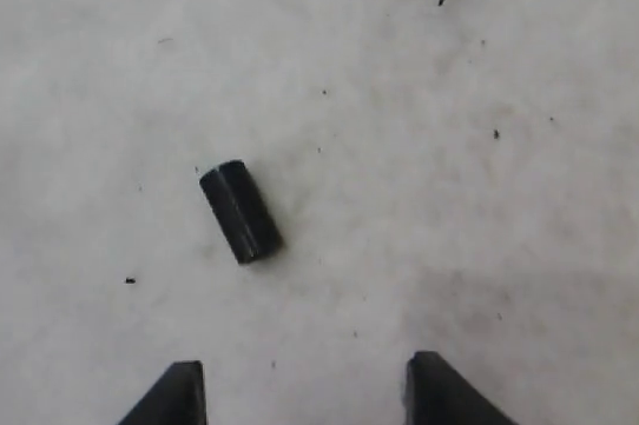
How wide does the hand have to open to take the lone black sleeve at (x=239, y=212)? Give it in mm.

19 millimeters

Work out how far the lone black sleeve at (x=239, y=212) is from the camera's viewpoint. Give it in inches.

8.6 inches

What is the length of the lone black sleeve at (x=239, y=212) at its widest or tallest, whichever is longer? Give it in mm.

40 millimeters

